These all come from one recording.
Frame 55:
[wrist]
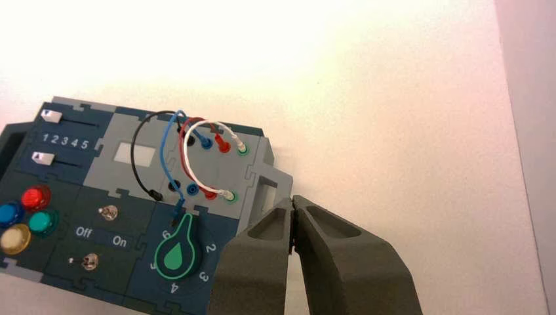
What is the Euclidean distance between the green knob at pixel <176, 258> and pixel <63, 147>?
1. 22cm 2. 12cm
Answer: 1
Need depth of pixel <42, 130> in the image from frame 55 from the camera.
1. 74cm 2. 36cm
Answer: 2
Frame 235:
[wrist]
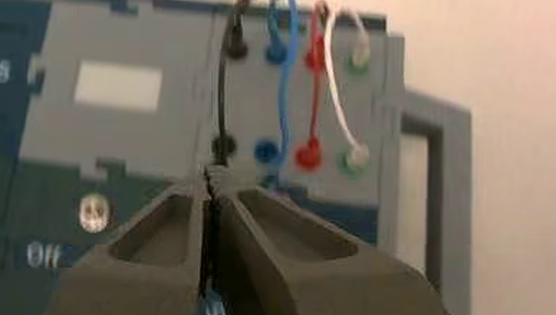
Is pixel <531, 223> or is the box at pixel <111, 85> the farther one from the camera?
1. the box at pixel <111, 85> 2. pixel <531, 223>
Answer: 2
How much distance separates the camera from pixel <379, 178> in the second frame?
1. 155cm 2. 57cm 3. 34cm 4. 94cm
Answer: 3
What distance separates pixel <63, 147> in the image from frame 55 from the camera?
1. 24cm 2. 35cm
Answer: 2
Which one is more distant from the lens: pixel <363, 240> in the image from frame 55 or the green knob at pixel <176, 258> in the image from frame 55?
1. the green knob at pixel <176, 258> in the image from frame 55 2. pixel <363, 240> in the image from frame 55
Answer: 1
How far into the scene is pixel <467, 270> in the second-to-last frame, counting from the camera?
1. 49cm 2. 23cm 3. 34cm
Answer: 3
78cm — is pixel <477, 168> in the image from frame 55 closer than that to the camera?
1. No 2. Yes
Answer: 2
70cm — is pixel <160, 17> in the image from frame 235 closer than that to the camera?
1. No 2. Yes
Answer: 2
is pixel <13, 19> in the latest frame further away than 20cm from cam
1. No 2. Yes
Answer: 2
